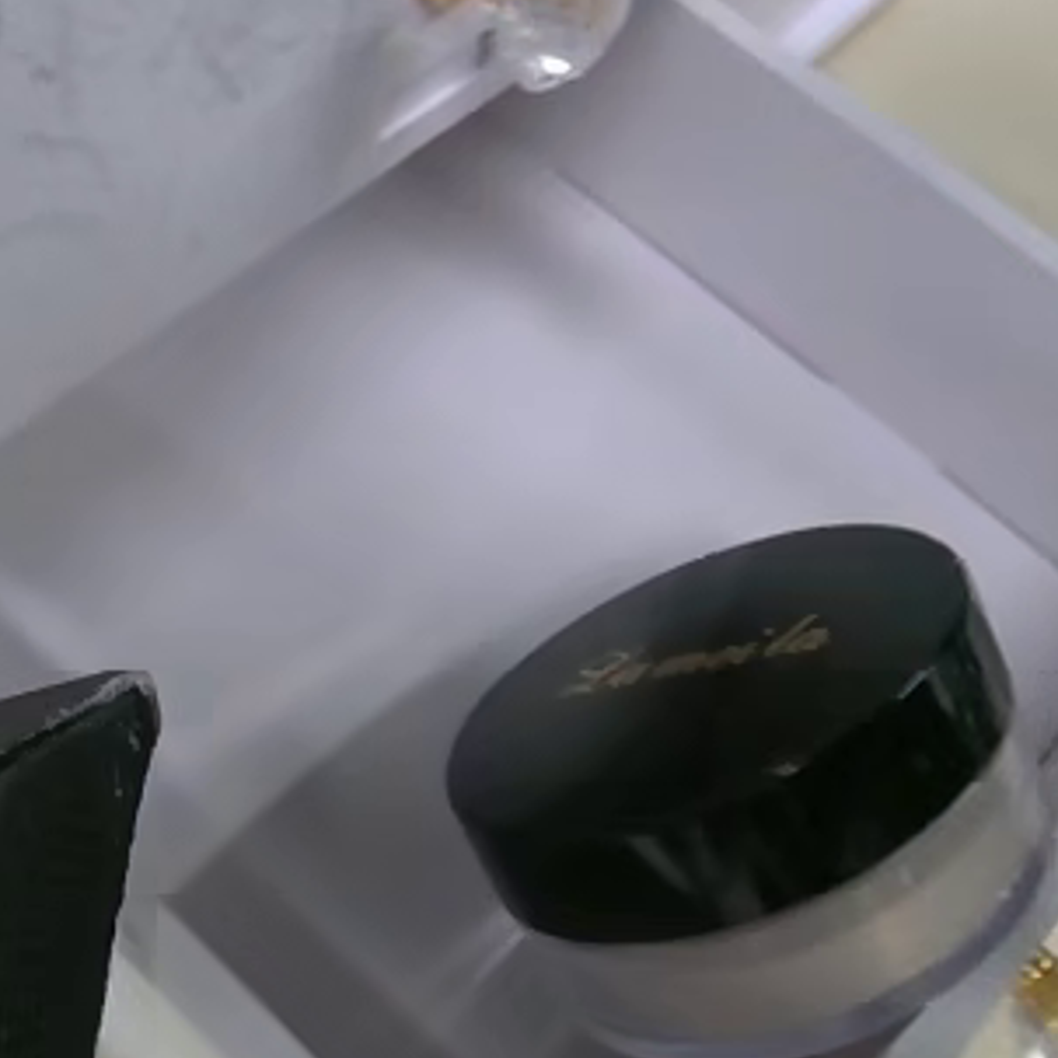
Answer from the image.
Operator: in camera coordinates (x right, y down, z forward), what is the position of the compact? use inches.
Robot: (0.8, 0.6, 4.4)
